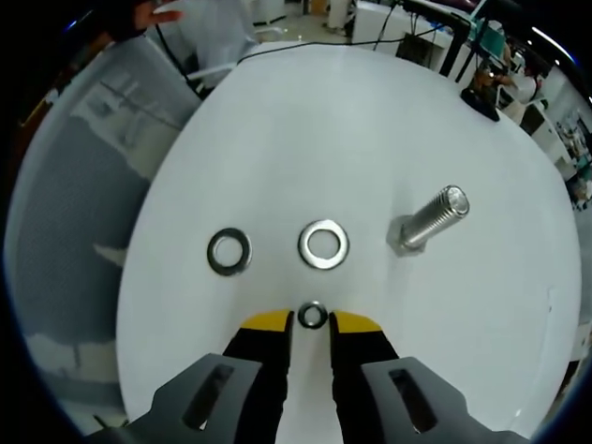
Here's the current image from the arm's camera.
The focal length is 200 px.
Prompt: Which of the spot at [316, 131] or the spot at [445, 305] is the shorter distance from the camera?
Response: the spot at [445, 305]

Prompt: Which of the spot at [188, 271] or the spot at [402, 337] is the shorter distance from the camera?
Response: the spot at [402, 337]

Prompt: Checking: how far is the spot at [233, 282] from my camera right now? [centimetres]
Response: approximately 12.9 centimetres

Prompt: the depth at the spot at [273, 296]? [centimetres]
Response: approximately 12.4 centimetres

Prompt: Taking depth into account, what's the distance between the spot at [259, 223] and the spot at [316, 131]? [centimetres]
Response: approximately 10.3 centimetres

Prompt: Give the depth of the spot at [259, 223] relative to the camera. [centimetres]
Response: approximately 14.3 centimetres

